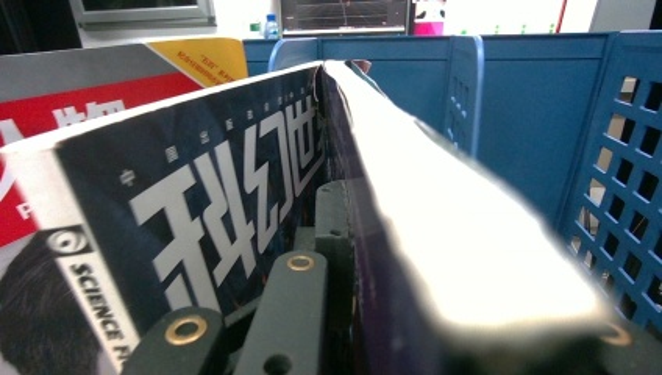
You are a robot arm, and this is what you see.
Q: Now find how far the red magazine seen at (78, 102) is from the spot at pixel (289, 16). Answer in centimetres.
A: 165.6cm
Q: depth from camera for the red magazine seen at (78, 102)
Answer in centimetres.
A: 14.4cm
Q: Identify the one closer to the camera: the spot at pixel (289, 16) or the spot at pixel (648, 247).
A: The spot at pixel (648, 247)
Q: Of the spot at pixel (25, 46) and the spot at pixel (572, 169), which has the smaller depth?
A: The spot at pixel (572, 169)
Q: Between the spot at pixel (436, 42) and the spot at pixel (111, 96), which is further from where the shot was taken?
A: The spot at pixel (436, 42)
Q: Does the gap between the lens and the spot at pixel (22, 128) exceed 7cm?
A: Yes
